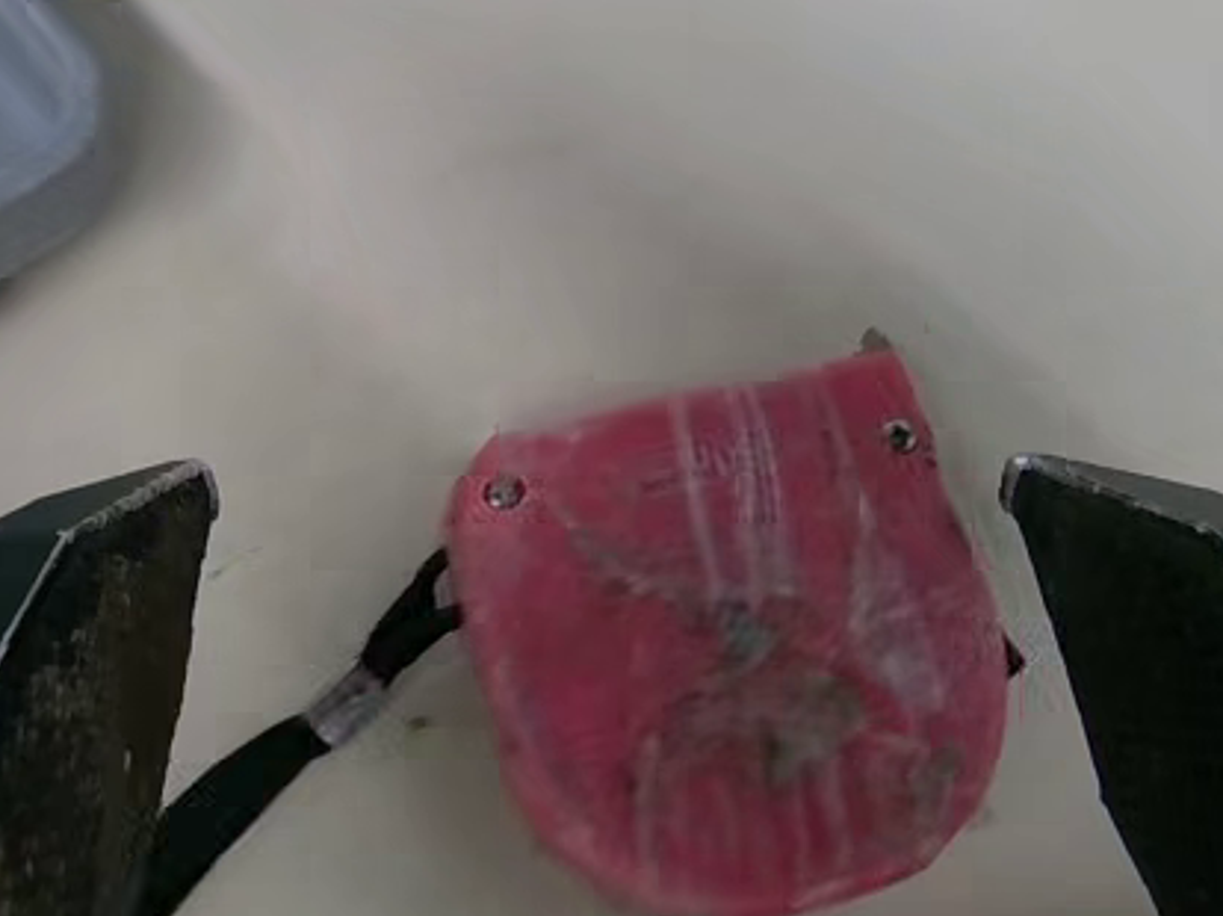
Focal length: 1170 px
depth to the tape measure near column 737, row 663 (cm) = 12
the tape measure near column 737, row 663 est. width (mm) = 53
